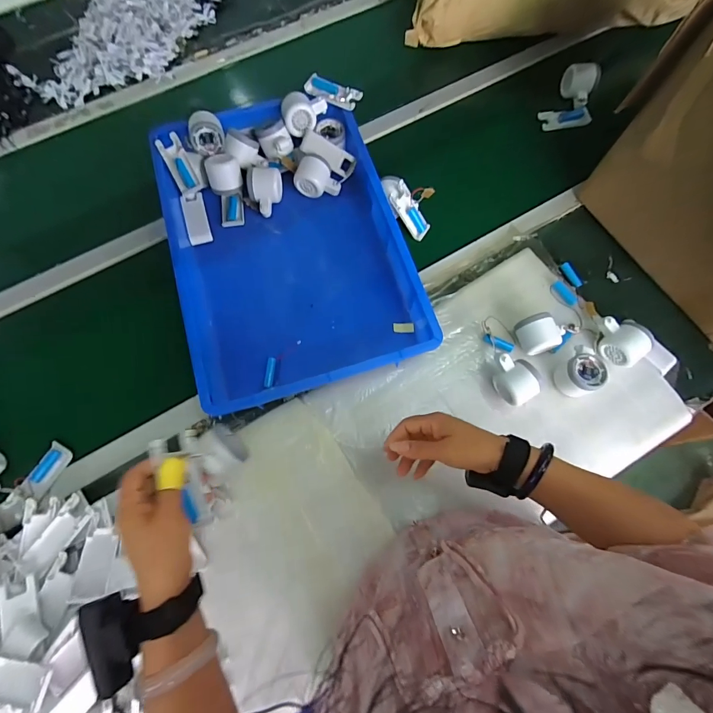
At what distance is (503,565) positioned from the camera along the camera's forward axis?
0.298 meters

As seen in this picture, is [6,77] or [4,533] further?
[6,77]

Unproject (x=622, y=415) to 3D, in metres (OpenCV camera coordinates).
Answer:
(0.414, 0.092, 0.572)

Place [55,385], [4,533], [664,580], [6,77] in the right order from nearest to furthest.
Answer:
1. [664,580]
2. [4,533]
3. [55,385]
4. [6,77]

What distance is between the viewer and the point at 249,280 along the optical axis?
2.090 feet

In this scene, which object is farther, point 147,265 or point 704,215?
point 147,265

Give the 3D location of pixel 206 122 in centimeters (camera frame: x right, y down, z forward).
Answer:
(-26.3, -40.9, 64.4)

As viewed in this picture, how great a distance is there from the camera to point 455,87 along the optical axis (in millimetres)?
816

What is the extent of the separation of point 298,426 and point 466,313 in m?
0.344

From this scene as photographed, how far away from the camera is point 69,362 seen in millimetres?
648

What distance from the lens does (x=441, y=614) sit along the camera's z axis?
11.40 inches

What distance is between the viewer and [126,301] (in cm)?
68.3

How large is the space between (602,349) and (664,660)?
50.0cm

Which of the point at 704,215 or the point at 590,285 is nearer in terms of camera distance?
the point at 704,215

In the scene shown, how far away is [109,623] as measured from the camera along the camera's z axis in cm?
30.3

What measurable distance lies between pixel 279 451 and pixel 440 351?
308mm

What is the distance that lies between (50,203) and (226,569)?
2.502 ft

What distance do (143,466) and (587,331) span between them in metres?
0.666

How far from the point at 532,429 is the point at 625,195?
0.427m

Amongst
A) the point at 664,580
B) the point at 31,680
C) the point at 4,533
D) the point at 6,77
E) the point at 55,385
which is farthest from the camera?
the point at 6,77

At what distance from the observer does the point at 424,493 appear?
552 mm

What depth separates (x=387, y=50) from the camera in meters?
0.880

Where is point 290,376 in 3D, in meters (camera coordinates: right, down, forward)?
(-0.107, 0.033, 0.595)
